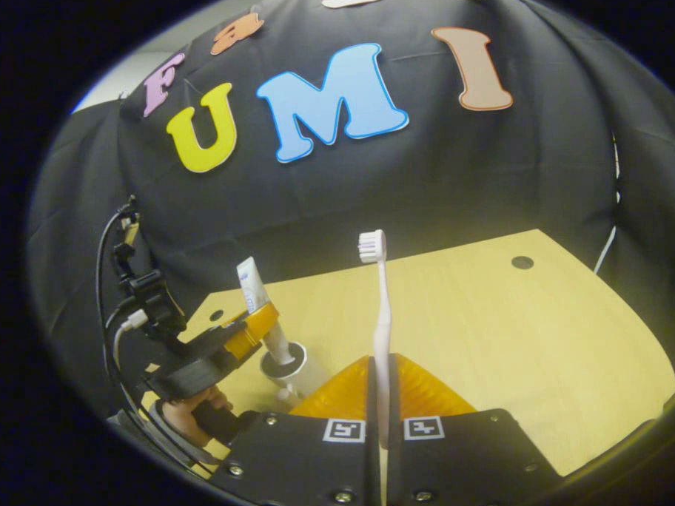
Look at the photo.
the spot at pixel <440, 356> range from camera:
0.286 m
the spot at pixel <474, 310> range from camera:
0.343 m
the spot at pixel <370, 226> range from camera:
0.632 m
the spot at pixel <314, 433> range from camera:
0.059 m
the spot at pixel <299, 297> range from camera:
0.564 m
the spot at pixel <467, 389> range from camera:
0.218 m
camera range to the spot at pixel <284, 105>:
0.519 m
